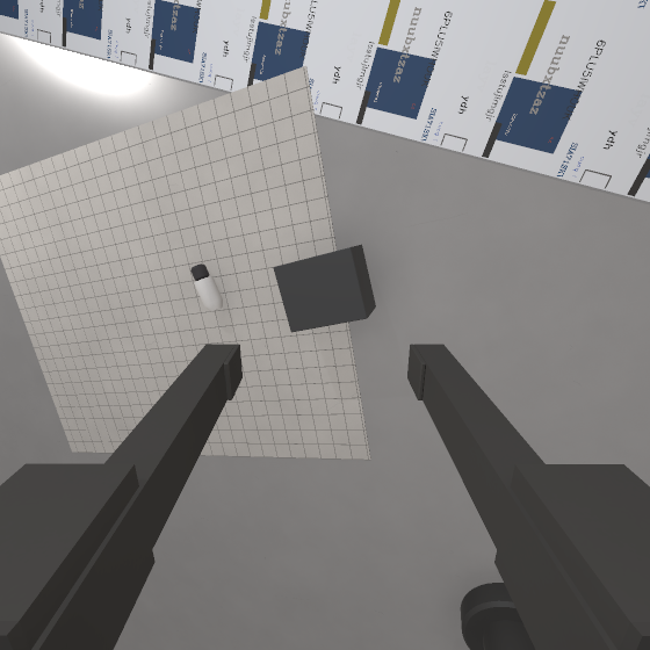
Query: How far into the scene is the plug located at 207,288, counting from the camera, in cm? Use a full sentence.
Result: Looking through the camera, the plug located at 207,288 is about 32.9cm away.
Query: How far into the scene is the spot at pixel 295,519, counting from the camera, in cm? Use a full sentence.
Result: Looking through the camera, the spot at pixel 295,519 is about 39.4cm away.
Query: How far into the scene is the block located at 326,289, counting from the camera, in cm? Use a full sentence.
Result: Looking through the camera, the block located at 326,289 is about 26.7cm away.
